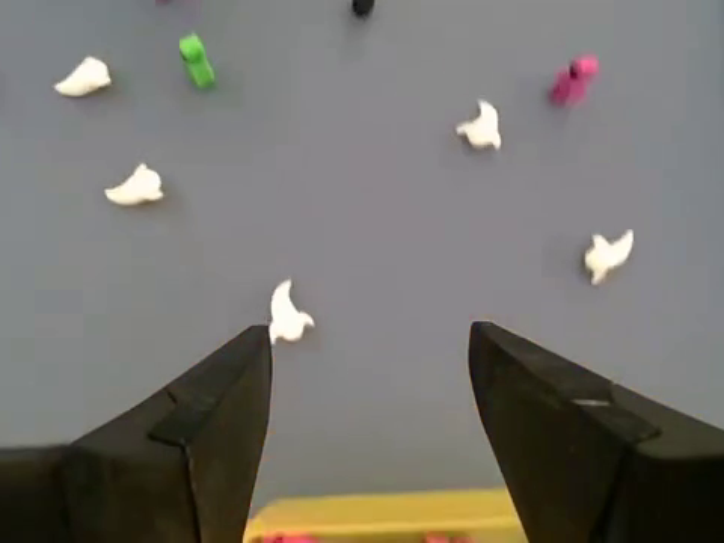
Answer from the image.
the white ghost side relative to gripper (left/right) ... left
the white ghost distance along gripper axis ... 13.9 centimeters
